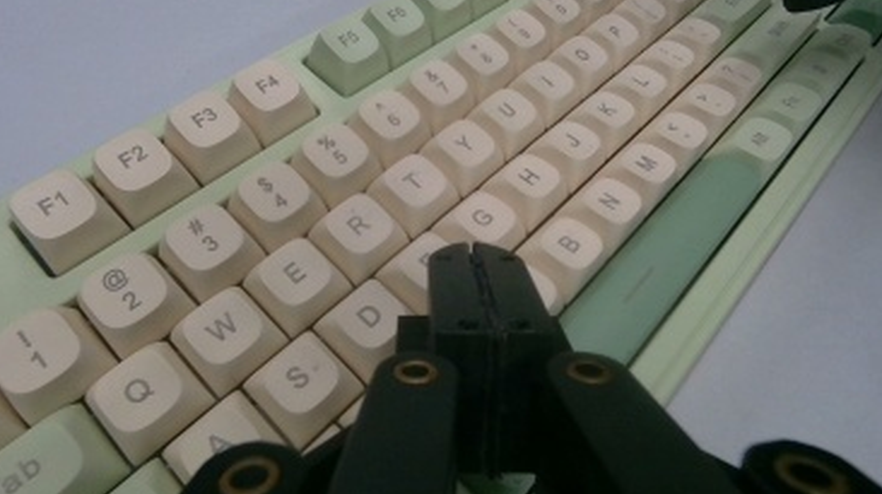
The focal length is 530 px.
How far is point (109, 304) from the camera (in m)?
0.105
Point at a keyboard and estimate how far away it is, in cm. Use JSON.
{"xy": [596, 119], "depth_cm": 15.0}
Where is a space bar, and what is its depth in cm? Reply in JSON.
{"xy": [615, 314], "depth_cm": 11.8}
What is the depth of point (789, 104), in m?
0.161
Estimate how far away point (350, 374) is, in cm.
10.6
